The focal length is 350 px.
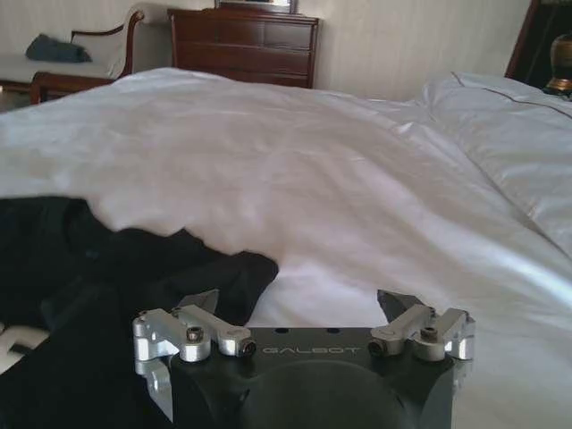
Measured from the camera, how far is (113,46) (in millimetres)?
3185

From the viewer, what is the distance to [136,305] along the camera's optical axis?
0.274m

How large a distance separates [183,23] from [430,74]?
2.052m

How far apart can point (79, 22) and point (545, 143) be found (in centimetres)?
393.4

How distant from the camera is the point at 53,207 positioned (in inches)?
16.37

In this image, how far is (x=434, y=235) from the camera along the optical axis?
43.9 cm

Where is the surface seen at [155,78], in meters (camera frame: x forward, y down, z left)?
(1.229, -0.492, 0.448)

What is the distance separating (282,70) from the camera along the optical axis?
2.715m

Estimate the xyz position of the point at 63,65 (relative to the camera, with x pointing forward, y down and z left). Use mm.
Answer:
(2982, -1306, 1881)

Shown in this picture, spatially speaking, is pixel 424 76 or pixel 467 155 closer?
pixel 467 155

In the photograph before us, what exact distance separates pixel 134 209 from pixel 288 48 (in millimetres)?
2542

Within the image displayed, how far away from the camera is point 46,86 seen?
1493 mm

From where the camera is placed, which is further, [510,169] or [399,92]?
[399,92]

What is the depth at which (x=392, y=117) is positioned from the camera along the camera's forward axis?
100.7 cm

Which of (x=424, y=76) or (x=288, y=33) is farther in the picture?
(x=424, y=76)

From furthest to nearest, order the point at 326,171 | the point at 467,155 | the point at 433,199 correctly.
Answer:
the point at 467,155 → the point at 326,171 → the point at 433,199

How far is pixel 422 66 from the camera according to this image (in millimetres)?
2960

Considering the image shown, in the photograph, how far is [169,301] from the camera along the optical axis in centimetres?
27.4

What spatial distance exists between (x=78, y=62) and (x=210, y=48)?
52.33 inches

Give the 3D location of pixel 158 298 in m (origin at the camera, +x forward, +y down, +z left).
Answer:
(0.273, 0.063, 0.096)

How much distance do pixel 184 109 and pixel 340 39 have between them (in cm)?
254.1

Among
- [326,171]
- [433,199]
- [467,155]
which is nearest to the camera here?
[433,199]

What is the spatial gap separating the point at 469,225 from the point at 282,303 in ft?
0.918
